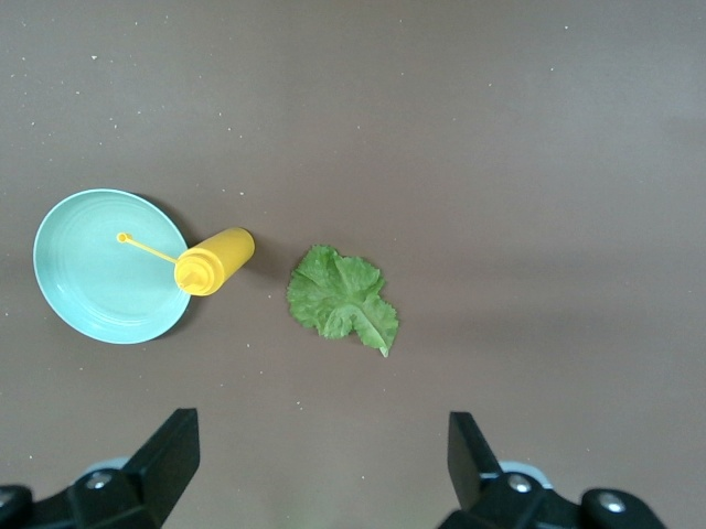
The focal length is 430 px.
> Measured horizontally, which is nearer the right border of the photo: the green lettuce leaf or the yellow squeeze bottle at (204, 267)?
the green lettuce leaf
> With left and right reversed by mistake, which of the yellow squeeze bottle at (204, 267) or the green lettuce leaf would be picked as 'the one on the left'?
the green lettuce leaf
